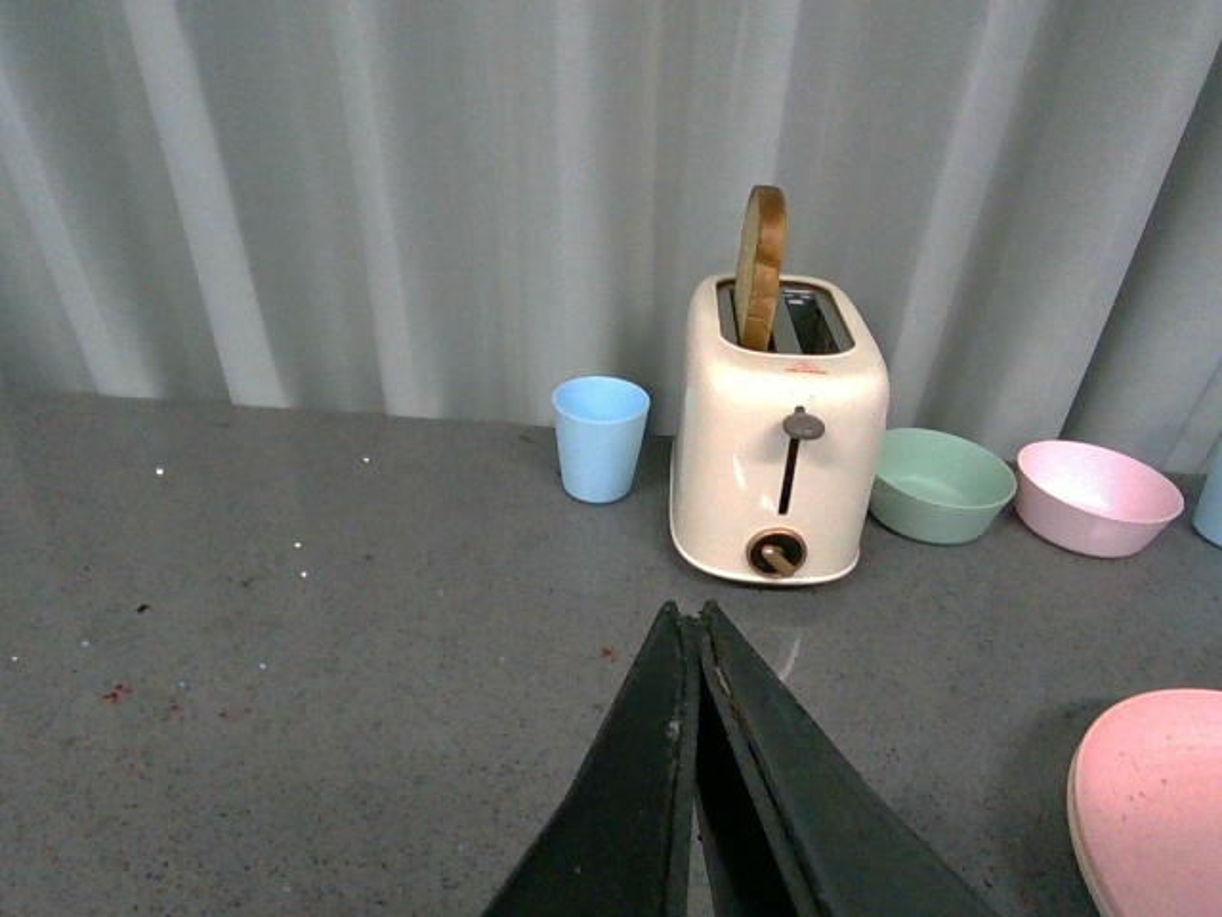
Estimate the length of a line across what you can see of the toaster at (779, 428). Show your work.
Real size ≈ 12.7 cm
Edges: (680, 418), (881, 440)
Size in pixels = sqrt((881 - 680)^2 + (440 - 418)^2) = 202 px
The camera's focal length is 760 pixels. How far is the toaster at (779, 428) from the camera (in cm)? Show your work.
Depth = focal length * real size / size in pixels = 760 * 12.7 / 202 = 47.8 cm
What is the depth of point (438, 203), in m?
0.640
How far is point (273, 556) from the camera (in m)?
0.547
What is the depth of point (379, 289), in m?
0.662
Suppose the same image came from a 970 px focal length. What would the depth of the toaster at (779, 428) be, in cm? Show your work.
Depth = focal length * real size / size in pixels = 970 * 12.7 / 202 = 61.0 cm
